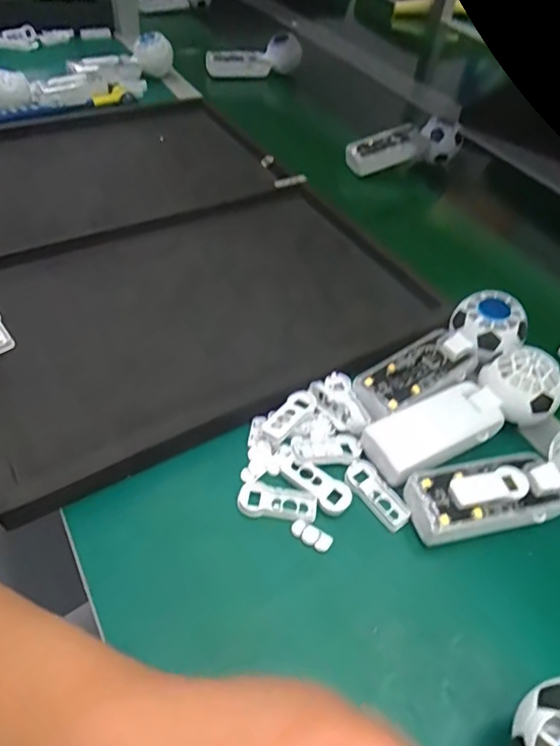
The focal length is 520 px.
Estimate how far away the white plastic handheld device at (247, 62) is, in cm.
91.5
